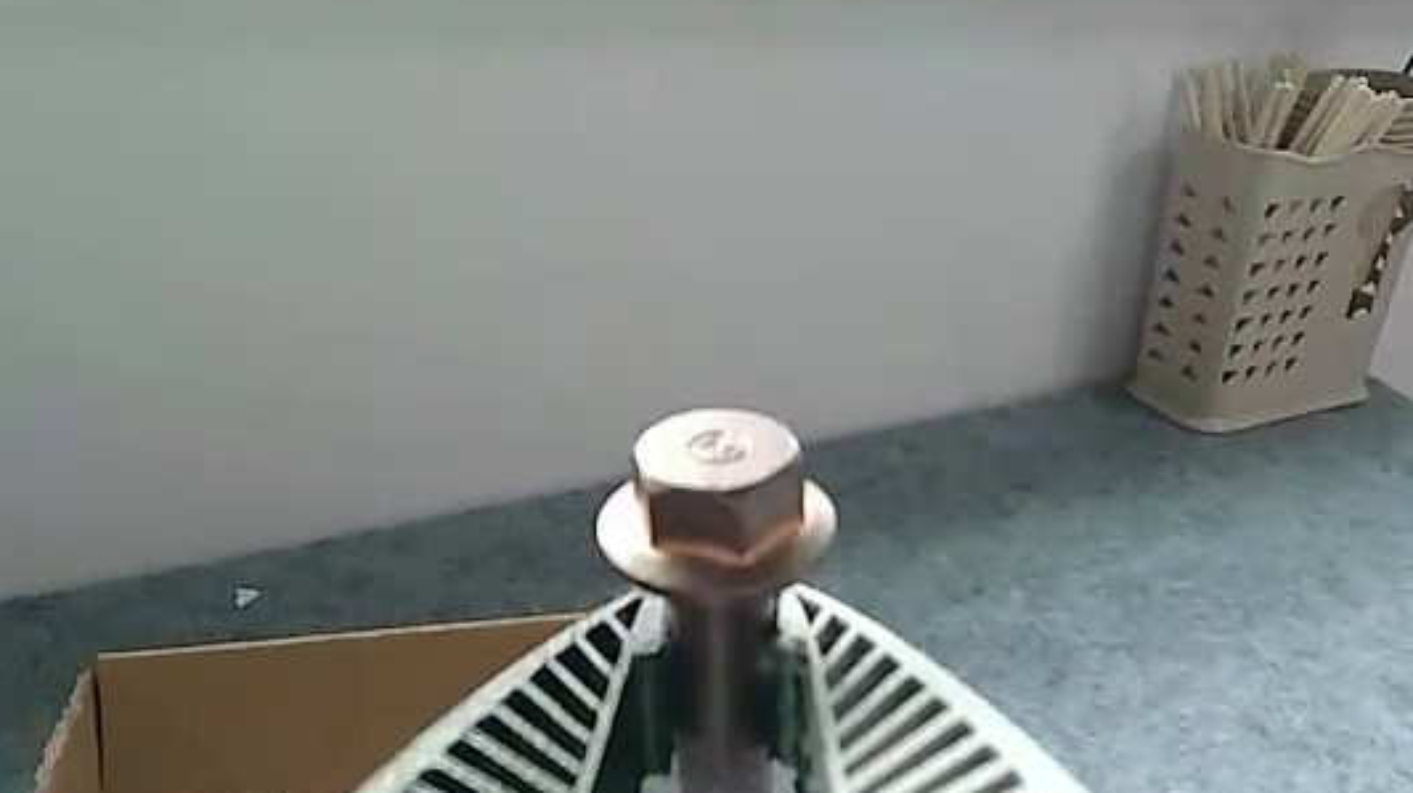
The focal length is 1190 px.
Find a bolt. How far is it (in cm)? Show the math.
Position in the image: (717, 470)
Opposite edges: (634, 488), (804, 488)
Apparent size = 804 - 634 = 170 px
Real size ≈ 1.6 cm
Depth = focal length · real size / apparent size = 1190 · 1.6 / 170 = 11.2 cm
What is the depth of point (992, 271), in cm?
64.6
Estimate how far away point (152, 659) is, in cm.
35.9
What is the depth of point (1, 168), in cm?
41.1
